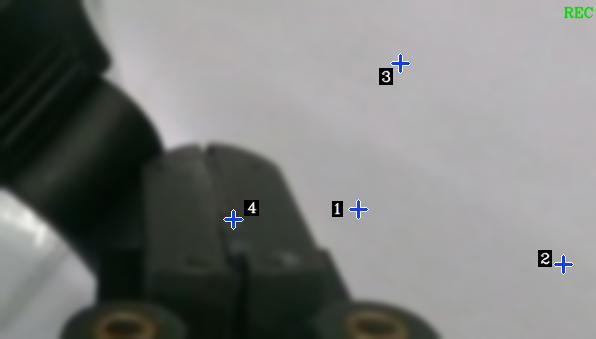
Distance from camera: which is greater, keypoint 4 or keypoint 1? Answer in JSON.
{"result": "keypoint 1"}
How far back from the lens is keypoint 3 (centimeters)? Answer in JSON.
{"result_cm": 17}
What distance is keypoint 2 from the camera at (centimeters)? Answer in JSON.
{"result_cm": 15}
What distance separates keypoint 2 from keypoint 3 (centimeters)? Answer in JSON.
{"result_cm": 5}
